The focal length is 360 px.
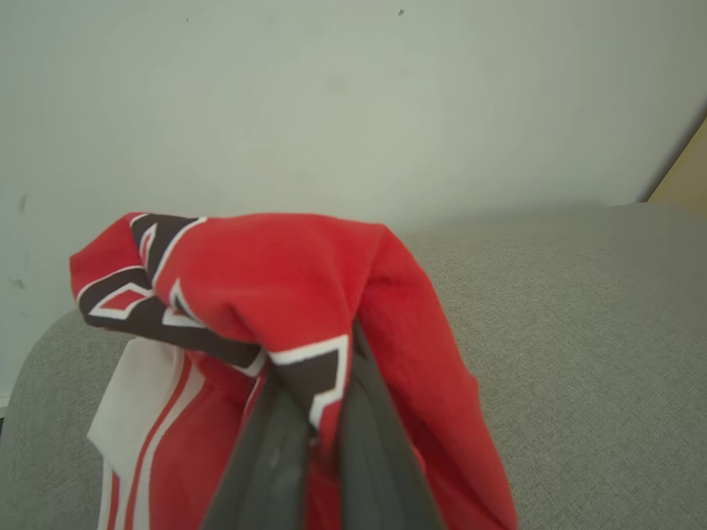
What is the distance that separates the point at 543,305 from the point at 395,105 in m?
0.258

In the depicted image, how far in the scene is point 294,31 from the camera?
1.043 ft

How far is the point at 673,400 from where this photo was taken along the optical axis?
8.79 inches

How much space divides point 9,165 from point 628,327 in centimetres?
52.3

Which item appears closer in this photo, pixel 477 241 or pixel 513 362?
pixel 513 362

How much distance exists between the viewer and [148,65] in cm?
28.9

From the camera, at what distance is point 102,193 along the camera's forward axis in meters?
0.328

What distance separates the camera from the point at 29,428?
0.575 ft

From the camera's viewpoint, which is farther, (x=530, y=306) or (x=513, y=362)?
(x=530, y=306)

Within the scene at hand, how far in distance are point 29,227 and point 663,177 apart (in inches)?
39.04

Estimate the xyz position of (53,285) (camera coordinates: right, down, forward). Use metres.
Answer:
(-0.322, 0.021, 0.358)

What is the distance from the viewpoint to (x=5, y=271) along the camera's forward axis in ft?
1.081

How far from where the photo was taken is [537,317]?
269 millimetres

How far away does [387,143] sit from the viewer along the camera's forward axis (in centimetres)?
42.4

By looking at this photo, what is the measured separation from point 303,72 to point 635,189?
69.8cm

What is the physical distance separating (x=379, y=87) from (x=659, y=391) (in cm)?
35.3

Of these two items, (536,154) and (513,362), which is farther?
(536,154)

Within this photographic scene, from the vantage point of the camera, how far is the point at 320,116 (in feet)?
1.226

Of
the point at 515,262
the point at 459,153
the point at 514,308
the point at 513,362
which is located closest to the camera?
the point at 513,362

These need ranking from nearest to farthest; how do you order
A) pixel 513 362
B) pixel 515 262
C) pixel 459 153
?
pixel 513 362 → pixel 515 262 → pixel 459 153

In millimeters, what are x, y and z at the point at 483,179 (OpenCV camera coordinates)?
(184, -121, 519)

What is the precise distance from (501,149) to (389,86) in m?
0.200

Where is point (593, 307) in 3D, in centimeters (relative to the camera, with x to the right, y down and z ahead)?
(19.5, 3.4, 29.0)
